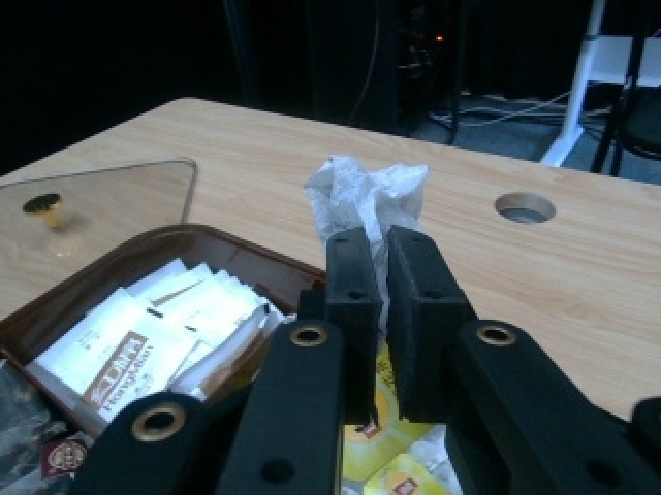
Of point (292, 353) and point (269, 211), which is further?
point (269, 211)

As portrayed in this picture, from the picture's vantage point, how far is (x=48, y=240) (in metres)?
0.417

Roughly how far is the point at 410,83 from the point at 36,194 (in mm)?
1642

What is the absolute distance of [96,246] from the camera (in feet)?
1.314

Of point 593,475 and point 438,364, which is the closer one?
point 593,475

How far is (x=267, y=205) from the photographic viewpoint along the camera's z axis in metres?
0.429

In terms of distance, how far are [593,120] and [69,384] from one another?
80.91 inches

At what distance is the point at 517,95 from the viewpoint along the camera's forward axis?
202.5 cm

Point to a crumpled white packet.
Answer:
(366, 194)

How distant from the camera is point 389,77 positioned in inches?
62.34

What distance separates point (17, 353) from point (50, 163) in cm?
39.2

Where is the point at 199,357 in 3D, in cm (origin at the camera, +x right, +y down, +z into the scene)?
(-6.9, 5.8, 23.6)

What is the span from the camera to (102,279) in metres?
0.280

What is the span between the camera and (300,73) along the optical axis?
66.19 inches

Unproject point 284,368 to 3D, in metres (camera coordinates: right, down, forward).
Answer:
(-0.007, 0.017, 0.065)

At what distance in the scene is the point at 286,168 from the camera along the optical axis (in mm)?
488

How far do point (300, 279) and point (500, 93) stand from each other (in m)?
2.097

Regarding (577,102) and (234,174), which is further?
(577,102)
